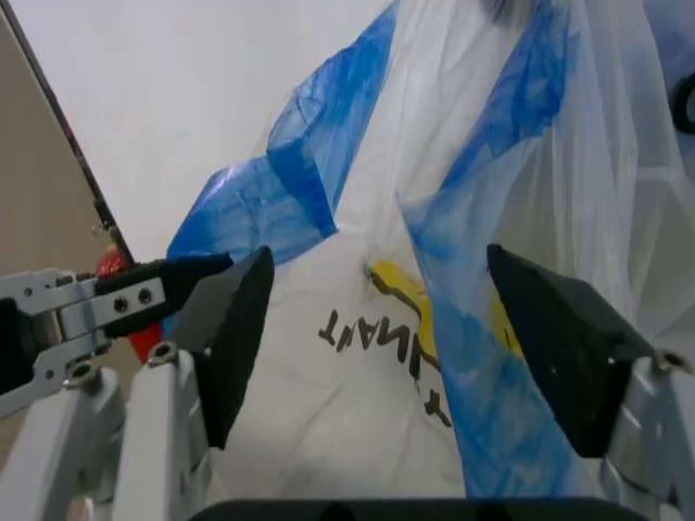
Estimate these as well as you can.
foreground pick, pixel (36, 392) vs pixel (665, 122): pixel (36, 392)
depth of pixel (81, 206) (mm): 1759
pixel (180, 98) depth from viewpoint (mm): 463
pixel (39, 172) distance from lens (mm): 1592
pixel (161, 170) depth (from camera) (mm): 551
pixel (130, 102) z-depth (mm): 523
